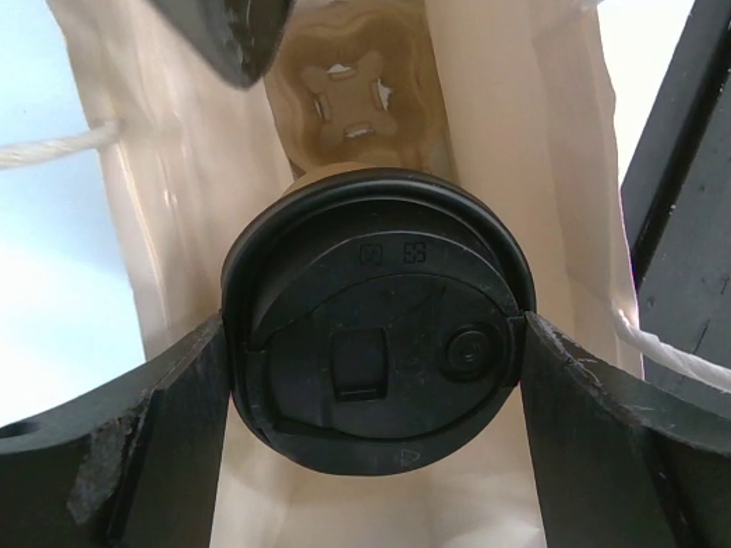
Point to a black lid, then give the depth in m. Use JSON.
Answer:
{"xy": [378, 325], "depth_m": 0.128}

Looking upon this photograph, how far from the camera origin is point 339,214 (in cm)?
12.9

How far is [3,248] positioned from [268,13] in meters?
0.388

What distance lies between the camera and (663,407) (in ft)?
0.274

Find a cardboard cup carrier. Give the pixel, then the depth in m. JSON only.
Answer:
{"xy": [356, 101], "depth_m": 0.351}

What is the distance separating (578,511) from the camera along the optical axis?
0.099 meters

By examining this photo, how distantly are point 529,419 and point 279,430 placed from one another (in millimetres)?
60

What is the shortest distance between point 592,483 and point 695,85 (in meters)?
0.384

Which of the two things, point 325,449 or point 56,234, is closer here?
point 325,449

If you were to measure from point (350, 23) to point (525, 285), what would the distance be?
257mm

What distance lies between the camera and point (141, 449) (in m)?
0.084

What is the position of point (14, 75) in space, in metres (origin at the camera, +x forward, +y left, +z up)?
(0.382, 0.245, 0.138)

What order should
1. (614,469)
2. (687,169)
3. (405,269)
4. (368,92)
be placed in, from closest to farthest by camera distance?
(614,469) → (405,269) → (368,92) → (687,169)

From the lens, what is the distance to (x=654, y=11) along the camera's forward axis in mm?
363

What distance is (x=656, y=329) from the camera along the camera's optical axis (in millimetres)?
406

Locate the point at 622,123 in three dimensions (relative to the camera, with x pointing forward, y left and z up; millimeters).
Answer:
(379, -185, 109)

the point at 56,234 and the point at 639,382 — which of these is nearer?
the point at 639,382

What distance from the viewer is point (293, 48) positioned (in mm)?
344

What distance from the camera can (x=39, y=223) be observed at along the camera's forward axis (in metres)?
0.401
